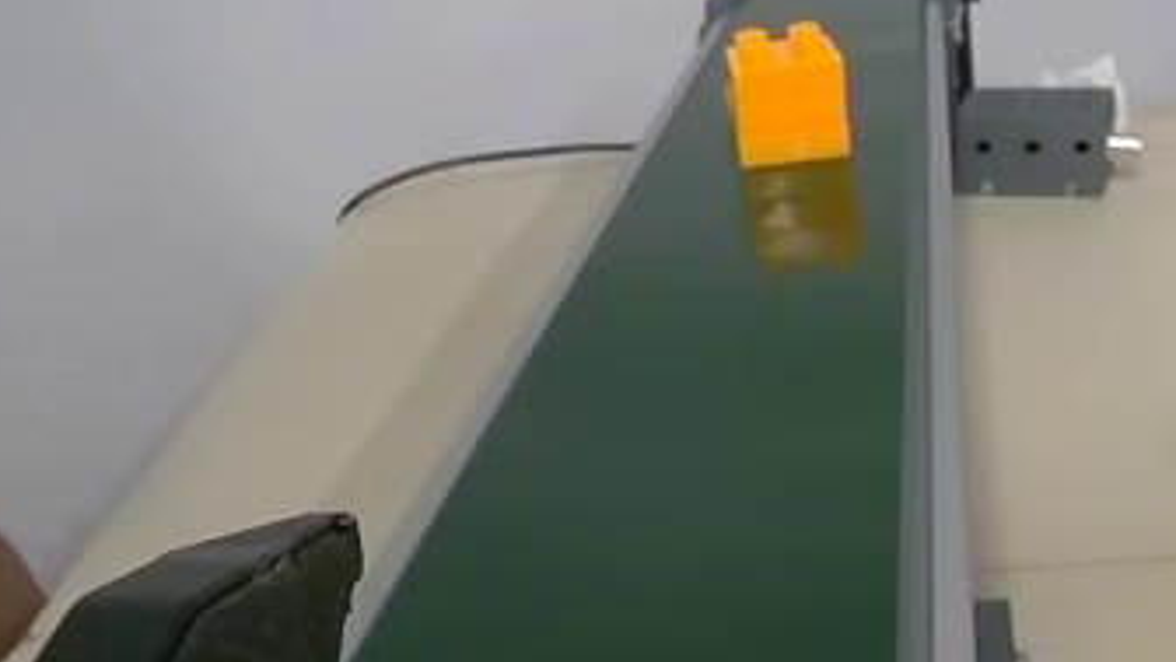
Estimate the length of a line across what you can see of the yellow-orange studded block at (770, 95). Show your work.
Actual size ≈ 3.4 cm
Opposite edges: (729, 100), (844, 87)
Apparent size = √((844 − 729)² + (100 − 87)²) = 116 px
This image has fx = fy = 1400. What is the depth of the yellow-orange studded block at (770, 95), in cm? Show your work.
Depth = focal length × actual size / apparent size = 1400 × 3.4 / 116 = 41.0 cm
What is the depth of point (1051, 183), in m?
0.557
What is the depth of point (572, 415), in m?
0.267
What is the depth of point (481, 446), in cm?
25.9
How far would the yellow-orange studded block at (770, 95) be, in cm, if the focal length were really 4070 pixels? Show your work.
Depth = focal length × actual size / apparent size = 4070 × 3.4 / 116 = 119.3 cm
